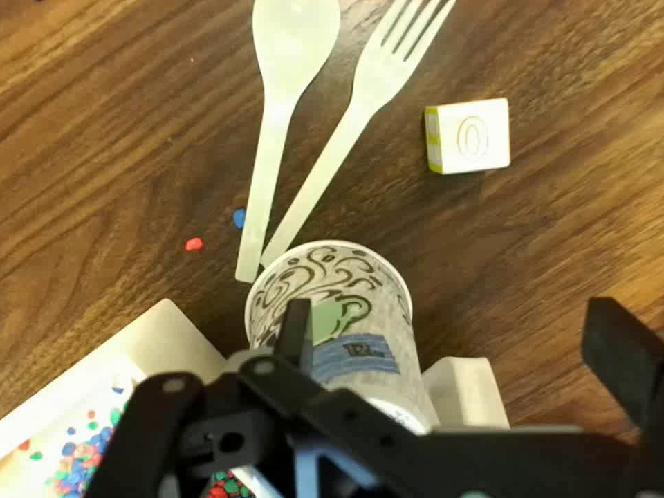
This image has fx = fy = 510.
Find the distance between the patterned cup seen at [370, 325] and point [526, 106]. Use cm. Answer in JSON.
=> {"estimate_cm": 13.4}
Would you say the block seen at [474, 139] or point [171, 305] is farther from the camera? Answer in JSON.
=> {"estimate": "point [171, 305]"}
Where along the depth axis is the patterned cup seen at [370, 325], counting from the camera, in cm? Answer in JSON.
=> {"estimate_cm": 19.0}
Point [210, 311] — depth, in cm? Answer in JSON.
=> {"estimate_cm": 26.6}
